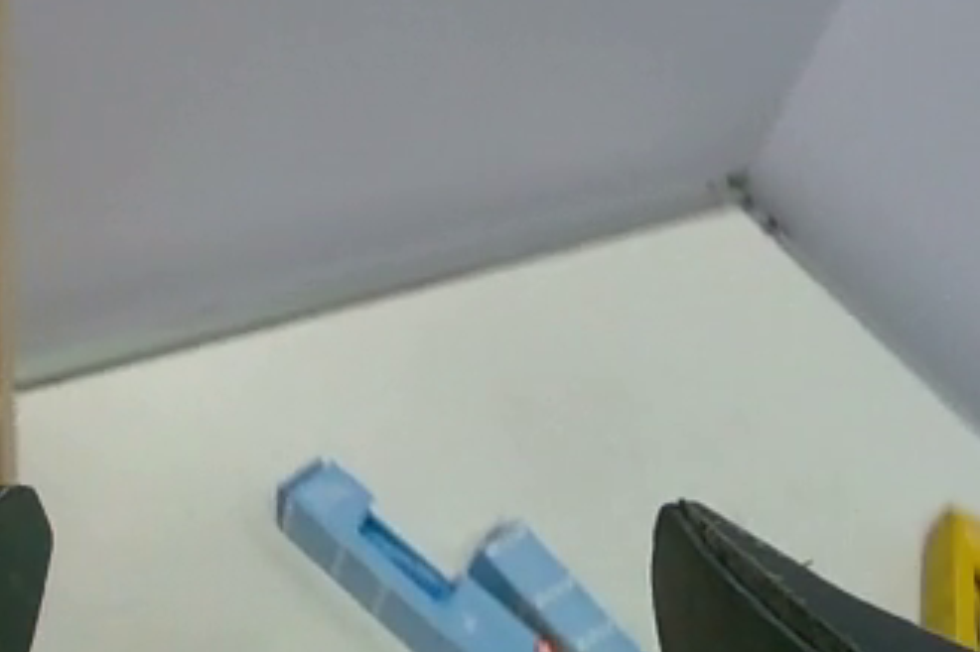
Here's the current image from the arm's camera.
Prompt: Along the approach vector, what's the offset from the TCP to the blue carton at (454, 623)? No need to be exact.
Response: 20 cm.

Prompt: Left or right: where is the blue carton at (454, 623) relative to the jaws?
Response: Right.

